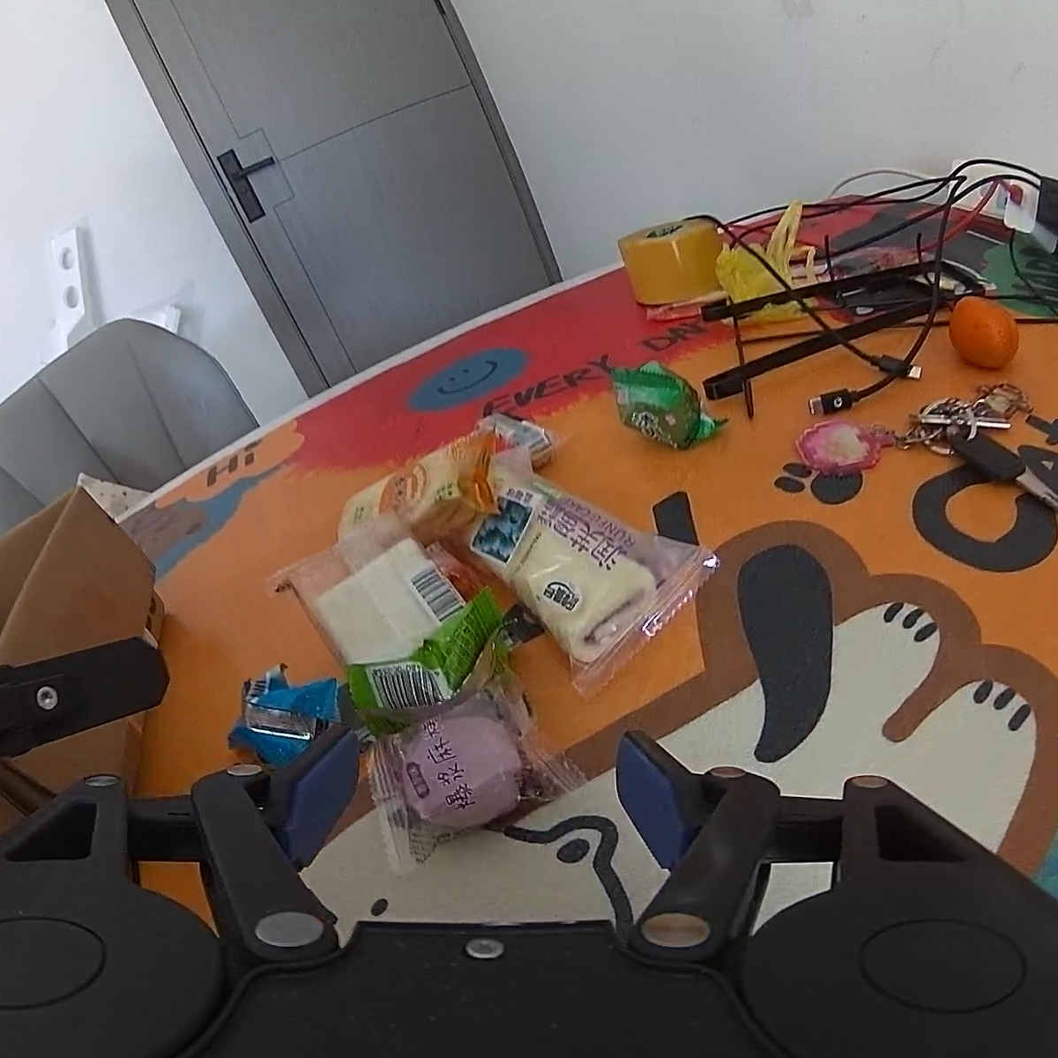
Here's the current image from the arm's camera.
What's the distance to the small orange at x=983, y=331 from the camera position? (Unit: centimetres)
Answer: 25.6 centimetres.
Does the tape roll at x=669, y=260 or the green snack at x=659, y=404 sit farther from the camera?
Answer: The tape roll.
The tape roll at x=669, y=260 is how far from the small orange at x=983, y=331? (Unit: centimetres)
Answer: 23.9 centimetres.
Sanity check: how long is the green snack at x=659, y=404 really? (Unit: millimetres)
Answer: 58 millimetres.
